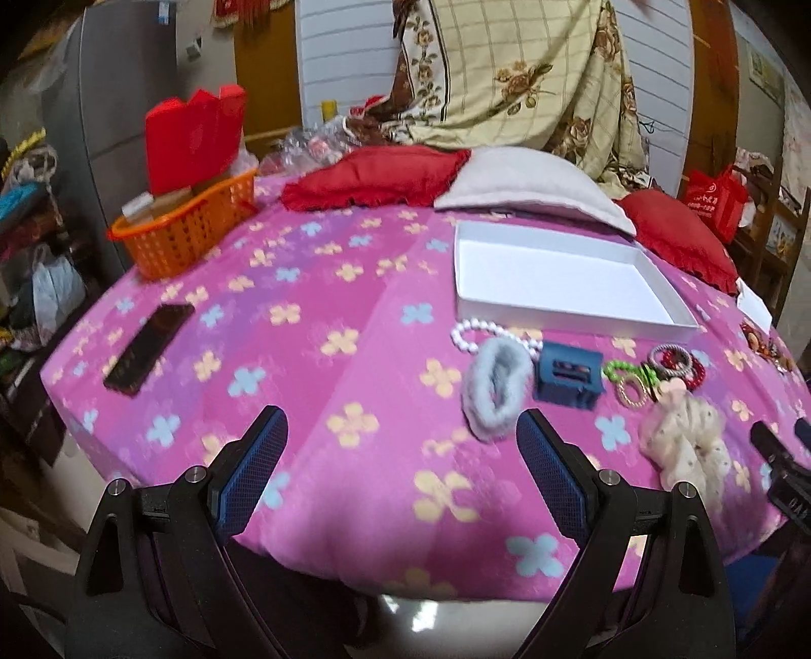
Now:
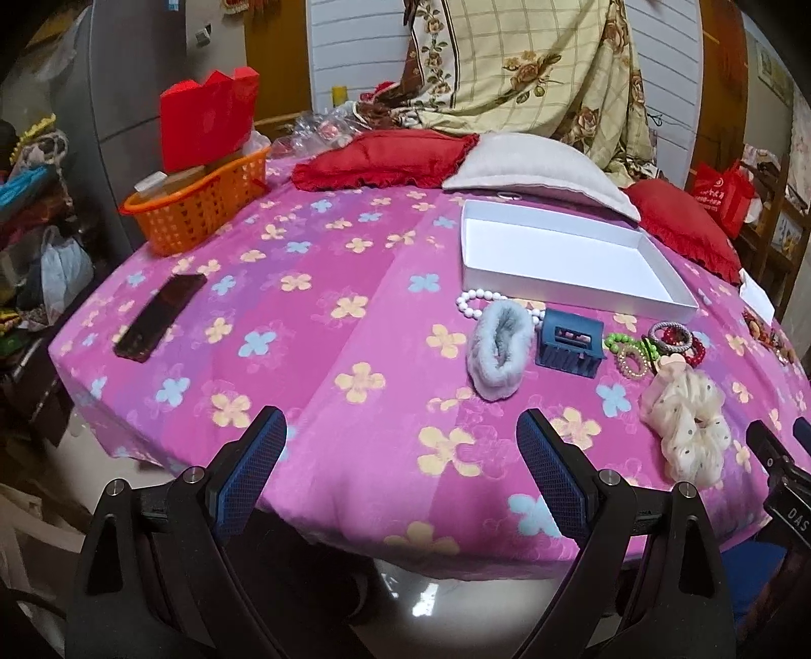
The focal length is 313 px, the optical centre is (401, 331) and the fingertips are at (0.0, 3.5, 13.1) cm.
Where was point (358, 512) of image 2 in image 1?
[355, 557]
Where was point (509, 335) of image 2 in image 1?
[506, 373]
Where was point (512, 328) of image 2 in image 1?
[508, 366]
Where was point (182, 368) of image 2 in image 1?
[172, 405]
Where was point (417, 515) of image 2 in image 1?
[414, 561]
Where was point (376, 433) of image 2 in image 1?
[370, 478]
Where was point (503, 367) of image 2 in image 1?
[500, 410]
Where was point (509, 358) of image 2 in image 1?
[506, 399]
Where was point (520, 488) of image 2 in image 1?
[518, 531]
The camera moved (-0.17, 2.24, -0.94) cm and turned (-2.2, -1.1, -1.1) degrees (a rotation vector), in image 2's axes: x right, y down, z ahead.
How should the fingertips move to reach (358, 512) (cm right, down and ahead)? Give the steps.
In image 1: (355, 557)
Lens distortion: too large to triangulate
Estimated depth ≈ 17.6 cm
Right of the camera ≈ -2.7 cm
Down from the camera ≈ 11.7 cm
Offset = (right, down, depth) − fingertips = (-2.7, 11.7, 17.6) − (0.0, 3.5, 13.1) = (-2.7, 8.2, 4.5) cm
Is that point where the fingertips would close? no
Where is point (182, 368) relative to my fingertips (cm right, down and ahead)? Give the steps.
In image 1: (172, 405)
Lens distortion: too large to triangulate
Estimated depth ≈ 25.9 cm
Right of the camera ≈ -22.1 cm
Down from the camera ≈ 3.8 cm
Offset = (right, down, depth) − fingertips = (-22.1, 3.8, 25.9) − (0.0, 3.5, 13.1) = (-22.1, 0.3, 12.8) cm
Is that point where the fingertips would close? no
